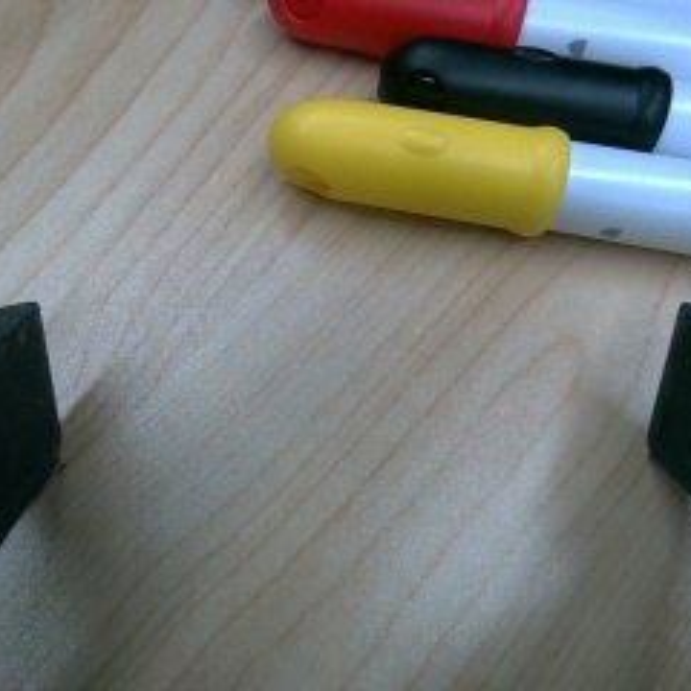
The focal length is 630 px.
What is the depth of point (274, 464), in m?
0.093
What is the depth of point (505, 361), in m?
0.100
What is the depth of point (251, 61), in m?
0.125
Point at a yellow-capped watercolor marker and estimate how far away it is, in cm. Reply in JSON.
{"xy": [513, 179], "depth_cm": 9.6}
